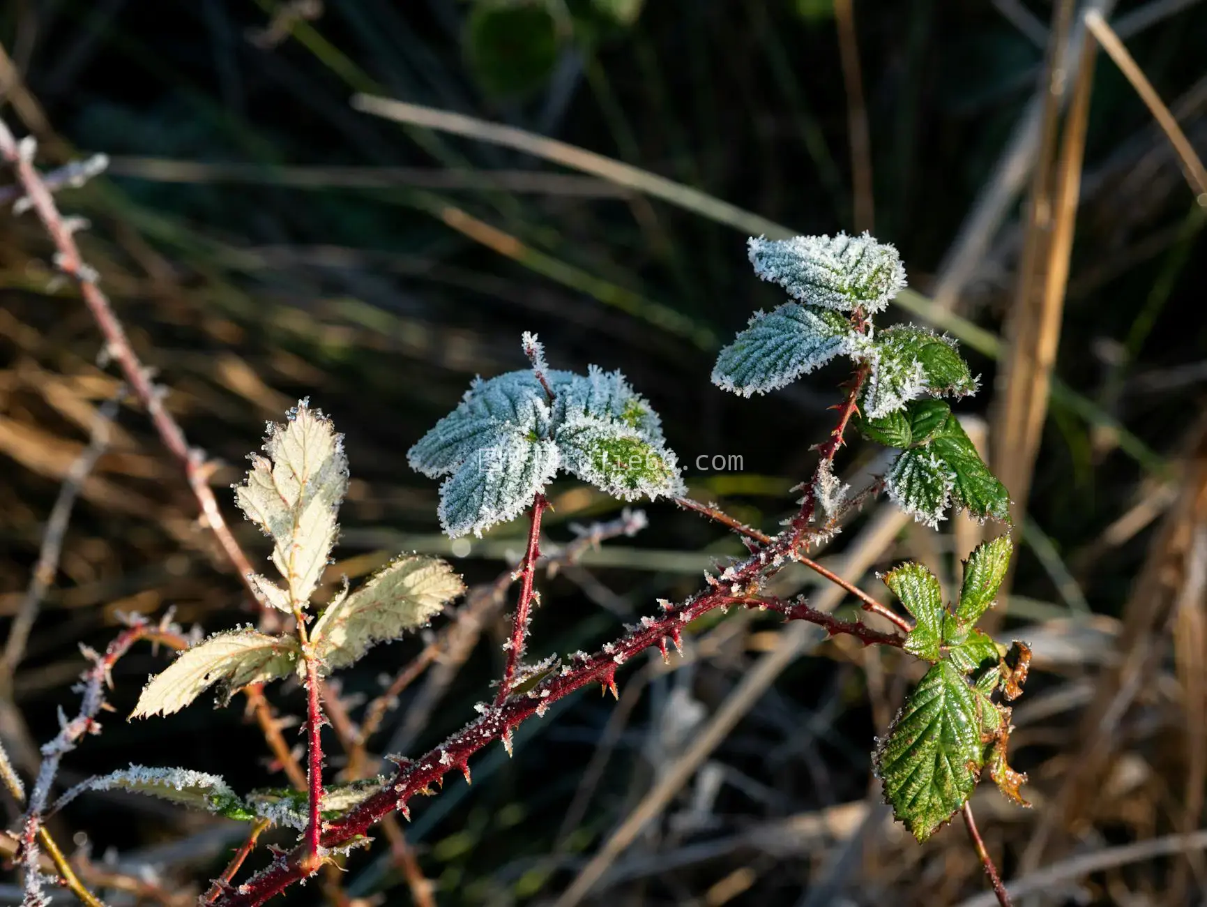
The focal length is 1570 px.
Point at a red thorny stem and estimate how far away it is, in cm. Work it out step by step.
Position in the image: (313, 766)
Edges: (308, 655), (313, 870)
Size in pixels = sqrt((313 - 308)^2 + (870 - 655)^2) = 215 px
Real size: about 5.5 cm
Depth = focal length * real size / size in pixels = 1570 * 5.5 / 215 = 40.2 cm
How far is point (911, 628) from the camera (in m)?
0.422
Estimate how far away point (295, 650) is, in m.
0.419
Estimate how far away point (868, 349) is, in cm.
41.3
